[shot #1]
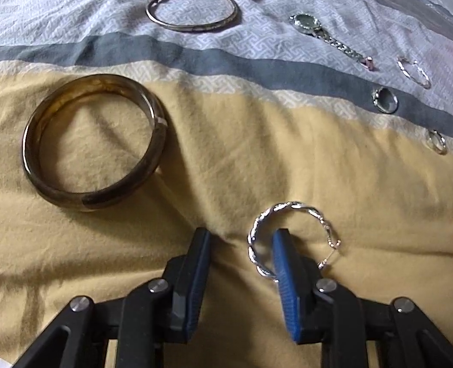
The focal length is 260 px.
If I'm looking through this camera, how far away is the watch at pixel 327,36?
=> 16.9 centimetres
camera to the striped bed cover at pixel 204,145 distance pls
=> 11.7 centimetres
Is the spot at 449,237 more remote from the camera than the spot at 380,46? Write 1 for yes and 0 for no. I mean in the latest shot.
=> 0
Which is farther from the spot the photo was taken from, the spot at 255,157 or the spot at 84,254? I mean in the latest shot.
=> the spot at 255,157
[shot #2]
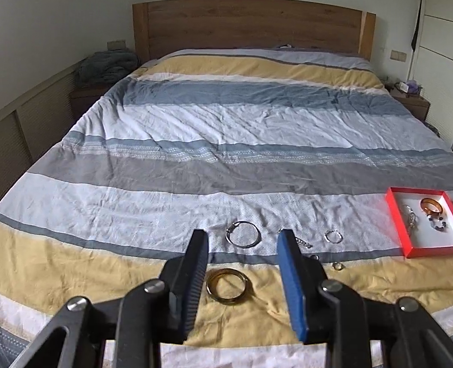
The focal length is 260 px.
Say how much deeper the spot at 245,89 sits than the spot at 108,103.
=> 17.4 centimetres
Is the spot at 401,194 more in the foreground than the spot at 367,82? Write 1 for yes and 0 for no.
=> 1
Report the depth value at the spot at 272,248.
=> 52.1 centimetres
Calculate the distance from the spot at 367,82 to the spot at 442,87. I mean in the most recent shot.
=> 75.3 centimetres
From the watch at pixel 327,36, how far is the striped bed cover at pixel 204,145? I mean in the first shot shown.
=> 14.0 centimetres
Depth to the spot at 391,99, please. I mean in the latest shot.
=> 126.8 centimetres
